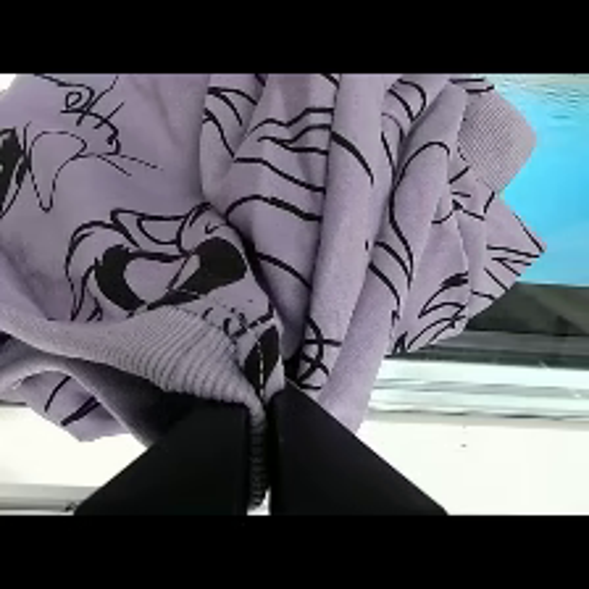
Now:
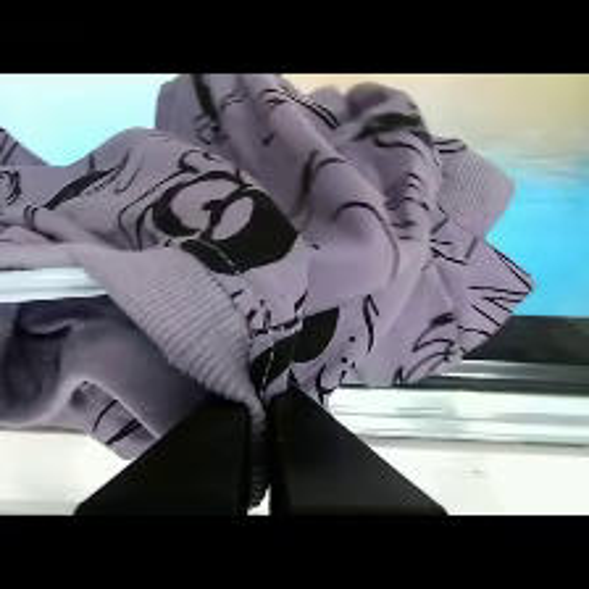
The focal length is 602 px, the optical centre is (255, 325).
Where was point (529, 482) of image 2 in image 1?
[517, 456]
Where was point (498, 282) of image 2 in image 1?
[511, 242]
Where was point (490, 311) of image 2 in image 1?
[499, 274]
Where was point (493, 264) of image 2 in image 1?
[507, 222]
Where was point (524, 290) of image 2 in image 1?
[534, 251]
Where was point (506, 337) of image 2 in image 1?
[508, 303]
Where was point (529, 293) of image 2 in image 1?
[539, 254]
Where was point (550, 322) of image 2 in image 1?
[555, 288]
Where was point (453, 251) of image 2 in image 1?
[472, 204]
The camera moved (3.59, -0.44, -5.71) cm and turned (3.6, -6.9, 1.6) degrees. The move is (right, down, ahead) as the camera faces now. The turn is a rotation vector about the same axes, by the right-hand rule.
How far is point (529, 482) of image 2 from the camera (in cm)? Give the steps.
In image 1: (517, 456)
Lens distortion: small
With the camera's turn undone = (517, 456) rotated by (-3.6, 6.9, -1.6) degrees = (618, 497)
Shift in x = 618 - 529 = 89 px
Pixels from centre = 618 - 255 = 363 px
Depth = (focal length * move right - pixels from centre * move ahead) / shift = (602 * 3.59 - 363 * (-5.71)) / 89 = (2161.18 - (-2072.73)) / 89 = 4233.91 / 89 = 47.6 cm
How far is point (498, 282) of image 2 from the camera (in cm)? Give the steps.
In image 1: (511, 242)
Lens distortion: small
With the camera's turn undone = (511, 242) rotated by (-3.6, 6.9, -1.6) degrees = (597, 268)
Shift in x = 597 - 498 = 99 px
Pixels from centre = 597 - 255 = 342 px
Depth = (focal length * move right - pixels from centre * move ahead) / shift = (602 * 3.59 - 342 * (-5.71)) / 99 = (2161.18 - (-1952.82)) / 99 = 4114 / 99 = 41.6 cm
